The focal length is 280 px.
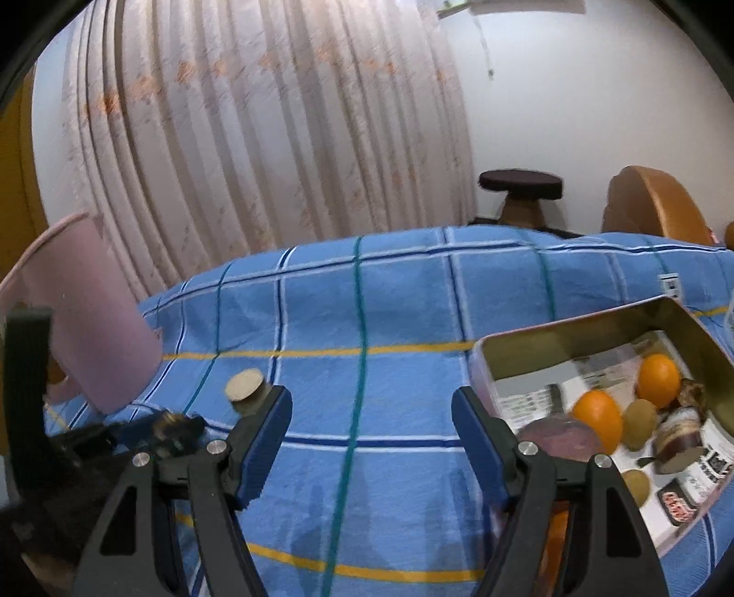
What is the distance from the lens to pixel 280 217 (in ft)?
3.43

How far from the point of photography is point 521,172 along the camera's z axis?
1.63 metres

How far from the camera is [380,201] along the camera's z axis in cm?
132.1

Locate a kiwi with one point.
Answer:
(640, 423)

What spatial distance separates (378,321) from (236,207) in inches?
34.54

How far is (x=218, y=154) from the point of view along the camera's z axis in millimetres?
718

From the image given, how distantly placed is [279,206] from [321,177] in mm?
232

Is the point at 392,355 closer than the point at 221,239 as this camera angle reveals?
Yes

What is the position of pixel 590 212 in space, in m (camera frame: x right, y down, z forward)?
(1.775, -0.837, 1.640)

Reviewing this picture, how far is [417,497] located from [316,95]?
4.301 feet

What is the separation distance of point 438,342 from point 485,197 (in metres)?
2.39

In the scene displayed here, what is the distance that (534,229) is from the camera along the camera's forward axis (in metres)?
1.63

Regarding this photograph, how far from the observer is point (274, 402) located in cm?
9.9

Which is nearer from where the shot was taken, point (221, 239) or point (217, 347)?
point (217, 347)

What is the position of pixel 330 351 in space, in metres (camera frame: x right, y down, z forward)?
(-0.032, 0.028, 0.227)

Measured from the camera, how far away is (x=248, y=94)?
0.74 metres

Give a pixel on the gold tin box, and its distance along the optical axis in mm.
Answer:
(574, 331), 149 mm

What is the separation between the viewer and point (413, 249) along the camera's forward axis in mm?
233

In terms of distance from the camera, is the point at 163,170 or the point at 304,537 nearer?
the point at 304,537
